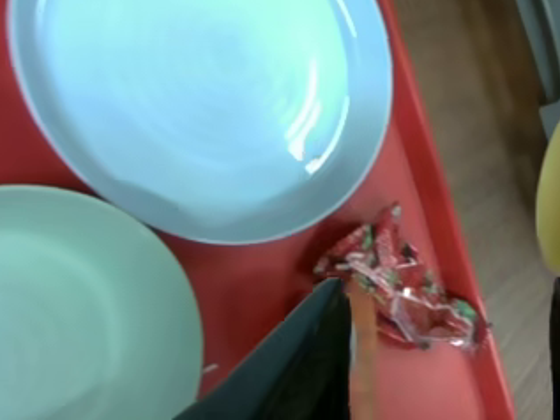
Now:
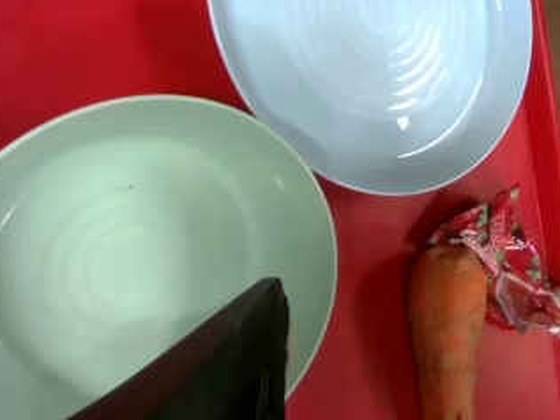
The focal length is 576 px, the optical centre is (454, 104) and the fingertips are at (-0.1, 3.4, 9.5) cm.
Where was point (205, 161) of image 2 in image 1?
[46, 248]
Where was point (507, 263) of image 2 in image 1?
[401, 282]
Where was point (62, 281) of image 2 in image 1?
out of view
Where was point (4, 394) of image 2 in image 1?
out of view
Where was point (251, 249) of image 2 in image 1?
[111, 335]
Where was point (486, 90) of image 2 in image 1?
[352, 119]
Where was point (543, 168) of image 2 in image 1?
[423, 182]
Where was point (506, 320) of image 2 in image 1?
[405, 338]
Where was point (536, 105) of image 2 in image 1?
[406, 123]
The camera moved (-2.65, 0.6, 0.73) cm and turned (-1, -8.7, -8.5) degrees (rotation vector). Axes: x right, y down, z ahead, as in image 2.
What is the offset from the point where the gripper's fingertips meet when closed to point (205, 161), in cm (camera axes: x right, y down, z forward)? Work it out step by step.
Same point in image 1: (46, 248)
Lens distortion: too large to triangulate
Depth by eye ≈ 21.9 cm
Right of the camera = (x - centre x) · depth / focal length = (205 - 454) · 21.9 / 576 = -9.5 cm
Down from the camera = (y - centre y) · depth / focal length = (161 - 104) · 21.9 / 576 = 2.2 cm
From the fingertips = (right, down, depth) - fingertips = (-9.5, 2.2, 21.9) - (-0.1, 3.4, 9.5) = (-9.4, -1.2, 12.4) cm
Would the fingertips close on that exact spot? no
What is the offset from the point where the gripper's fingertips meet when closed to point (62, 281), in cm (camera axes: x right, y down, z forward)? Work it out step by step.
Same point in image 1: out of view, so can't triangulate
Depth by eye ≈ 19.4 cm
Right of the camera ≈ -13.4 cm
Down from the camera ≈ 6.1 cm
From the fingertips = (right, down, depth) - fingertips = (-13.4, 6.1, 19.4) - (-0.1, 3.4, 9.5) = (-13.3, 2.7, 9.9) cm
Would the fingertips close on that exact spot? no
